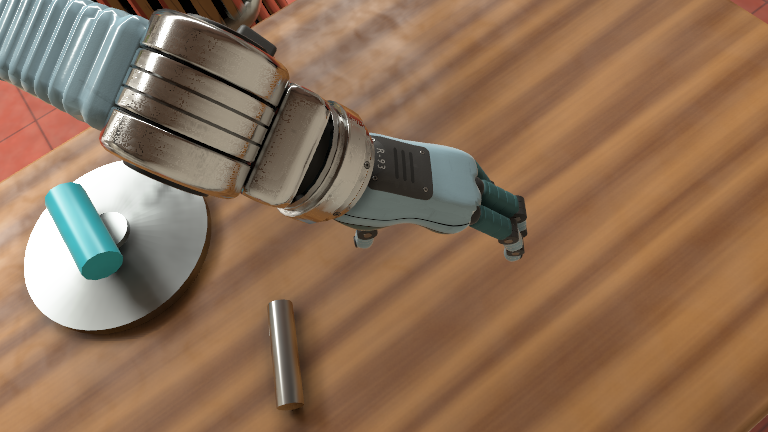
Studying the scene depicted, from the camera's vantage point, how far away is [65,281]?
59.5 centimetres

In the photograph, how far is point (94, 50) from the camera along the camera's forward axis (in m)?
0.310

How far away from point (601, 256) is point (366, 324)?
0.208 meters

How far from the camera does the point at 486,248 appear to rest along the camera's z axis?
22.41 inches

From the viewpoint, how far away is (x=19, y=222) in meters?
0.651

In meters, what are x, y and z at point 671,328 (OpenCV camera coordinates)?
(0.229, 0.090, 0.515)

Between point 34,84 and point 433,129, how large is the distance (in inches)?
15.03

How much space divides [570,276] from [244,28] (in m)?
0.334

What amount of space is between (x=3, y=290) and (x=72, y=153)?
0.157 m

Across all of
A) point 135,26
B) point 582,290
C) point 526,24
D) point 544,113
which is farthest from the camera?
point 526,24

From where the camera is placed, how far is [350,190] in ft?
1.061

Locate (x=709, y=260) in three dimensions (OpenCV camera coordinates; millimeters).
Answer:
(270, 37, 537)

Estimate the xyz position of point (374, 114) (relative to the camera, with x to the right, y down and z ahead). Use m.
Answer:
(-0.010, -0.103, 0.655)

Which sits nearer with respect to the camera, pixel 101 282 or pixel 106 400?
pixel 106 400

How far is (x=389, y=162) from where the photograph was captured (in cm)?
35.0

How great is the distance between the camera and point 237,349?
55.6 cm

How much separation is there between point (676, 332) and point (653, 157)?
0.165m

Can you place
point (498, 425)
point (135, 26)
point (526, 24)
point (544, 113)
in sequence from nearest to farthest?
1. point (135, 26)
2. point (498, 425)
3. point (544, 113)
4. point (526, 24)

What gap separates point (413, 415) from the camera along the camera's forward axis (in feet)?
1.674

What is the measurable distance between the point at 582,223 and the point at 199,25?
0.401 metres

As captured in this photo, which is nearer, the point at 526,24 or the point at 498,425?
the point at 498,425

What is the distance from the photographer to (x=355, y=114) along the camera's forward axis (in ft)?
1.105

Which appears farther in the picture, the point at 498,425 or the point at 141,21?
the point at 498,425
